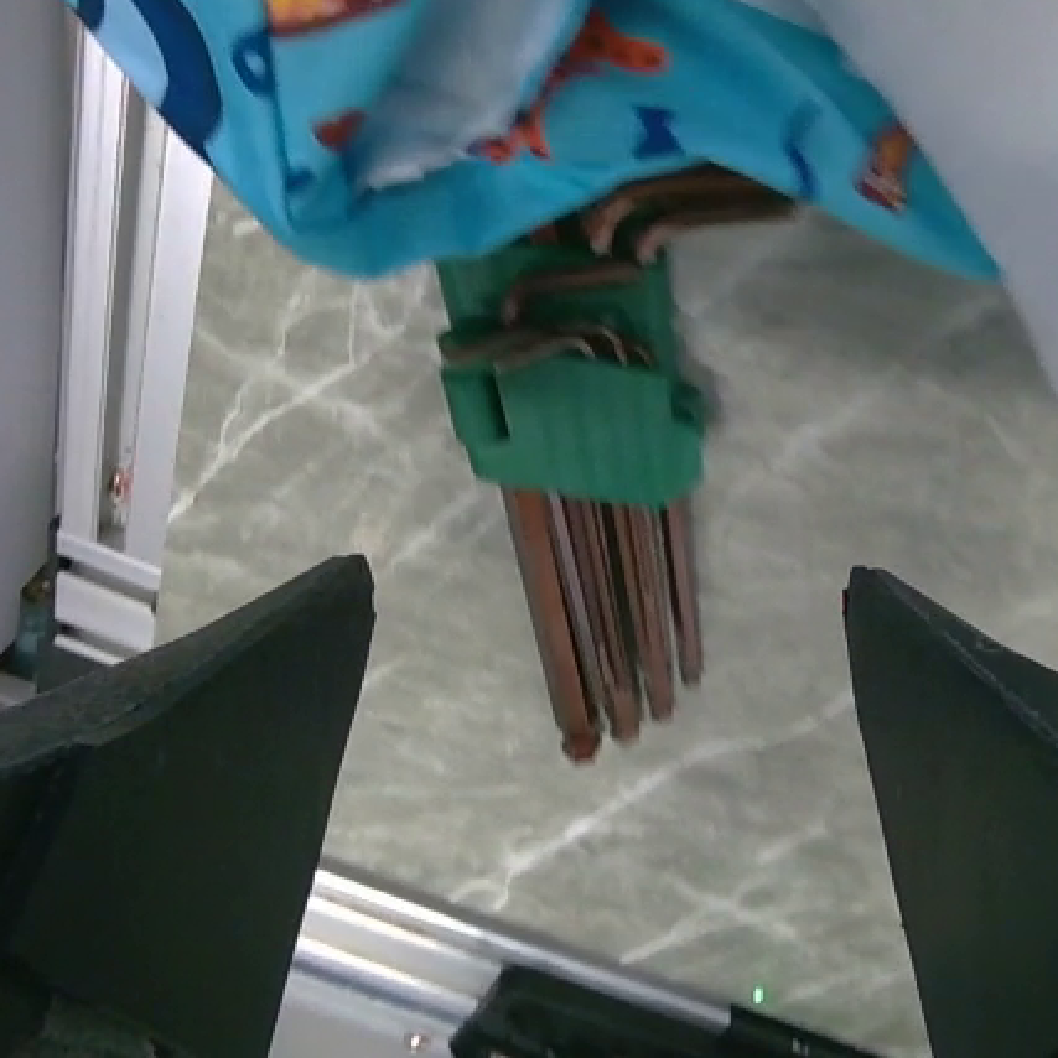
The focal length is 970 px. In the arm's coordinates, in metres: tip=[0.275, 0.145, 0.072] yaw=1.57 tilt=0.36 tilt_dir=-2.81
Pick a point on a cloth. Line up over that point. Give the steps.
Cloth: at (476, 68)
Spot straight below the gripper: (648, 435)
Error right in the image ≈ -0.013 m
Error up in the image ≈ 0.074 m
Image right, in the arm's axes = (cos(yaw), sin(yaw)) = (cos(1.57), sin(1.57)) = (0.001, 1.000)
Image up, in the arm's axes = (-sin(yaw), cos(yaw)) = (-1.000, 0.001)
Move = error right × image right + error up × image up = -0.013 × (0.001, 1.000) + 0.074 × (-1.000, 0.001) = (-0.074, -0.013) m
New position = tip + move = (0.275, 0.145) + (-0.074, -0.013) = (0.201, 0.132) m
Distance to move = √((-0.074)² + (-0.013)²) = 0.075 m
Lined up to begin with (within 0.02 m)? 0.075 ≥ 0.02, so no
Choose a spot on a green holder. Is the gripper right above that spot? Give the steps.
Green holder: at (576, 402)
Spot straight below the gripper: (648, 435)
Error right in the image ≈ -0.014 m
Error up in the image ≈ 0.007 m
Image right, in the arm's axes = (cos(yaw), sin(yaw)) = (cos(1.57), sin(1.57)) = (0.001, 1.000)
Image up, in the arm's axes = (-sin(yaw), cos(yaw)) = (-1.000, 0.001)
Move = error right × image right + error up × image up = -0.014 × (0.001, 1.000) + 0.007 × (-1.000, 0.001) = (-0.007, -0.014) m
New position = tip + move = (0.275, 0.145) + (-0.007, -0.014) = (0.268, 0.131) m
Distance to move = √((-0.007)² + (-0.014)²) = 0.016 m
Lined up (within 0.02 m)? 0.016 < 0.02, so yes
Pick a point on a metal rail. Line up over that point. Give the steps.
Metal rail: at (115, 313)
Spot straight below the gripper: (648, 435)
Error right in the image ≈ -0.137 m
Error up in the image ≈ 0.002 m
Image right, in the arm's axes = (cos(yaw), sin(yaw)) = (cos(1.57), sin(1.57)) = (0.001, 1.000)
Image up, in the arm's axes = (-sin(yaw), cos(yaw)) = (-1.000, 0.001)
Move = error right × image right + error up × image up = -0.137 × (0.001, 1.000) + 0.002 × (-1.000, 0.001) = (-0.002, -0.137) m
New position = tip + move = (0.275, 0.145) + (-0.002, -0.137) = (0.273, 0.008) m
Distance to move = √((-0.002)² + (-0.137)²) = 0.137 m
Lined up to begin with (within 0.02 m)? 0.137 ≥ 0.02, so no
